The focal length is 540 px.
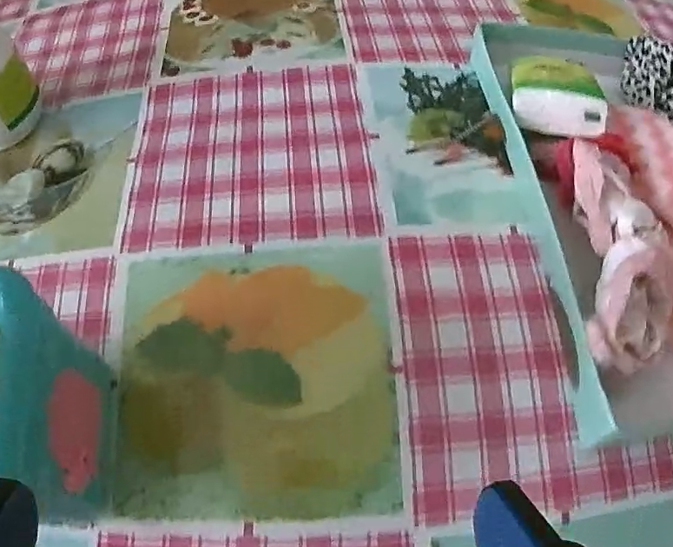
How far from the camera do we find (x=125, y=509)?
0.588 ft

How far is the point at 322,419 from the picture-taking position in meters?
0.198

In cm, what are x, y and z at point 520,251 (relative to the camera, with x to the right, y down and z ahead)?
(8.5, -1.2, 23.6)

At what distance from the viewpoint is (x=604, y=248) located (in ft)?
0.653

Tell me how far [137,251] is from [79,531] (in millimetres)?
128

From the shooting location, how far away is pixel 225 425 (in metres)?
0.197

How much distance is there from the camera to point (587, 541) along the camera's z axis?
0.565 ft

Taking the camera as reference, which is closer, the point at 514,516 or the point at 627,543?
the point at 514,516

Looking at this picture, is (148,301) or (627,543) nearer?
(627,543)

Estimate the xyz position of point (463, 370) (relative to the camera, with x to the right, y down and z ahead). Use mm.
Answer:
(51, 38, 208)

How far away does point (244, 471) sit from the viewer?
0.618ft

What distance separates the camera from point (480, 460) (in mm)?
191

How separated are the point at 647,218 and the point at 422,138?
0.123 m

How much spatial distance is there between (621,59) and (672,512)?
0.869ft

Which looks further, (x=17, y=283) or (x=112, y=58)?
(x=112, y=58)

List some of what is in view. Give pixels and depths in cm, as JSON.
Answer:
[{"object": "shallow teal tray", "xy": [542, 225], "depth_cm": 21.9}]

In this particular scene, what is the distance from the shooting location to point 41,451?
5.19 inches

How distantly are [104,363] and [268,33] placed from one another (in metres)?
0.232
